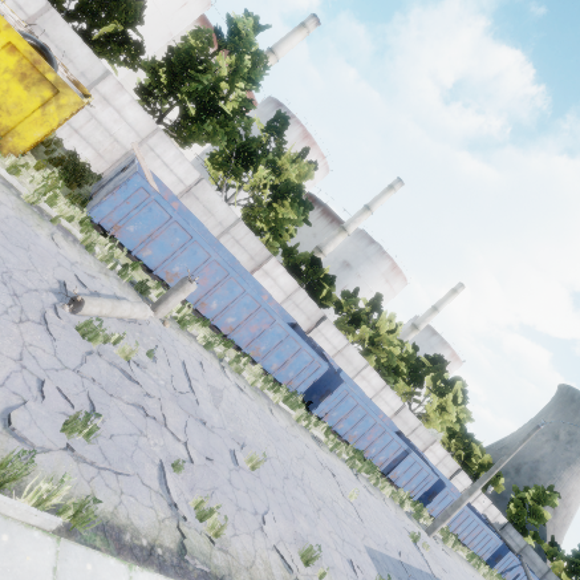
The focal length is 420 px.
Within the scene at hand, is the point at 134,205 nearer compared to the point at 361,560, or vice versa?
the point at 361,560

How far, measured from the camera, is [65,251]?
10891 mm

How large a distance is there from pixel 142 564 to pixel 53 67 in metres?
12.9

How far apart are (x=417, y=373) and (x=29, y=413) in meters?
39.4

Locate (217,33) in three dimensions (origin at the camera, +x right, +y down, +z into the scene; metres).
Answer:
(-3.64, -13.02, 21.07)

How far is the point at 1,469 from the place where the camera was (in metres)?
4.92

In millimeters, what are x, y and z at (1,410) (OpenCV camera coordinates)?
(-3539, 1470, 5675)

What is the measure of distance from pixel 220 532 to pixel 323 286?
79.5ft

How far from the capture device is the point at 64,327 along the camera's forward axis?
820 centimetres

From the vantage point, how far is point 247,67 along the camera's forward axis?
73.4 ft

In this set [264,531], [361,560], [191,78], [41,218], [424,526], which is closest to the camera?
[264,531]

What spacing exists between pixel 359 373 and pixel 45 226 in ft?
77.2

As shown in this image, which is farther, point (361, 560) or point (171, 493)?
point (361, 560)

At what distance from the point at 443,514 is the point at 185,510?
21.1 metres

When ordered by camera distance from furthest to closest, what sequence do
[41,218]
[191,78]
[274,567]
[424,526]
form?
[424,526], [191,78], [41,218], [274,567]

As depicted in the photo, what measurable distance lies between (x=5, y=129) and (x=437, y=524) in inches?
1022

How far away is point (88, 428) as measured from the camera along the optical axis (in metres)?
6.48

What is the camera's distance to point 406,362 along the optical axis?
38.6 metres

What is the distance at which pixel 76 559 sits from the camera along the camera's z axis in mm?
5020

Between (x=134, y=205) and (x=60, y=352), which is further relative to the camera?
(x=134, y=205)

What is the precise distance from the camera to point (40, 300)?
8.30m

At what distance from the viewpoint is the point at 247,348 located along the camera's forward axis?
17908mm

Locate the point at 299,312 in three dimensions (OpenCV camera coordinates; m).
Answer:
(0.68, 1.32, 26.61)
